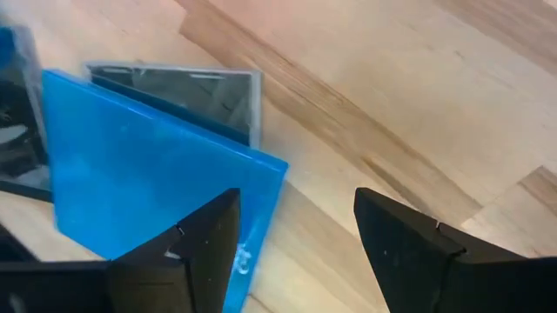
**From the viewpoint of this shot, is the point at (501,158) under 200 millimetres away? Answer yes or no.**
yes

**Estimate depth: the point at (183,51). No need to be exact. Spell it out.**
one hundred sixty-six millimetres

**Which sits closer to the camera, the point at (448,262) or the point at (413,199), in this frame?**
the point at (448,262)

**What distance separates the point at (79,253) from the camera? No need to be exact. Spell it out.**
two hundred seventy-nine millimetres

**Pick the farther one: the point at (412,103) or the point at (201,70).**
the point at (201,70)

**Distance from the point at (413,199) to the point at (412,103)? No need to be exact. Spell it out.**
fifty millimetres

